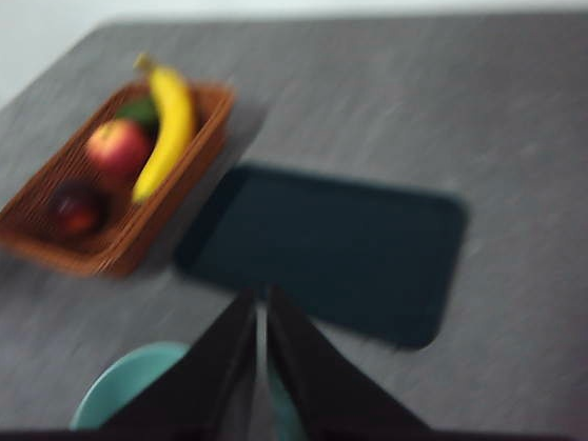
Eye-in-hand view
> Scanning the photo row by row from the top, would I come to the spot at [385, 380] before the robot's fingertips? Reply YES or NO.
NO
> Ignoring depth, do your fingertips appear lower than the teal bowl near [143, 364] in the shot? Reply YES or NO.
NO
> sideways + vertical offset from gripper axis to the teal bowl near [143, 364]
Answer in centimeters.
left by 9 centimeters, down by 20 centimeters
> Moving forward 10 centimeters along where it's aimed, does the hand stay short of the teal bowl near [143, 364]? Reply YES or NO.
YES
